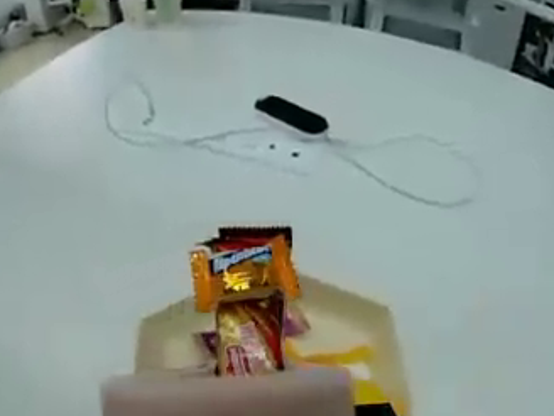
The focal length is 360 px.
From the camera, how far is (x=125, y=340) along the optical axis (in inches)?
10.67

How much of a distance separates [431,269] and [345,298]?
0.11 m

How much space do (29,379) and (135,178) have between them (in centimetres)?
26.5

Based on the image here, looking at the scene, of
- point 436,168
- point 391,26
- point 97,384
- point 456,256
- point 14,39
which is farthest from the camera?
point 14,39

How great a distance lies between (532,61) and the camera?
2.11m

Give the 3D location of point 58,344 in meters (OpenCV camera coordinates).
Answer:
(-0.193, 0.124, 0.260)

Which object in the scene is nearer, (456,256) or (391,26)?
(456,256)

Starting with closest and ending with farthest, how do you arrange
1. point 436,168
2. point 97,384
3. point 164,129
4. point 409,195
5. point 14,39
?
point 97,384 < point 409,195 < point 436,168 < point 164,129 < point 14,39

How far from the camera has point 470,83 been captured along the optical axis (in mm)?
641

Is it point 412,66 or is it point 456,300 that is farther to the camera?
point 412,66

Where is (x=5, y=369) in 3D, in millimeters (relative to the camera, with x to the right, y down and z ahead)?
(-245, 151, 232)

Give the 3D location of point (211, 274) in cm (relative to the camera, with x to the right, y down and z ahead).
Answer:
(-2.5, 2.6, 13.4)

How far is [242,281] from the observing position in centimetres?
13.4

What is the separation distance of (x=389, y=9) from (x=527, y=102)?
104.1 centimetres

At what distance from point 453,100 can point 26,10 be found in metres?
4.87

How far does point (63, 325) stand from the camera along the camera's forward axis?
0.27 meters

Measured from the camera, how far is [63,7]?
10.942 ft

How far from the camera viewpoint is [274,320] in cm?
12.9

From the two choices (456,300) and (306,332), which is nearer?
(306,332)

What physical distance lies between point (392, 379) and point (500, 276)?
0.18 m

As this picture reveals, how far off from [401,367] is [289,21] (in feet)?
2.89

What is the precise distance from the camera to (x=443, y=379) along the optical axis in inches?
9.87

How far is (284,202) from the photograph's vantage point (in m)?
0.39
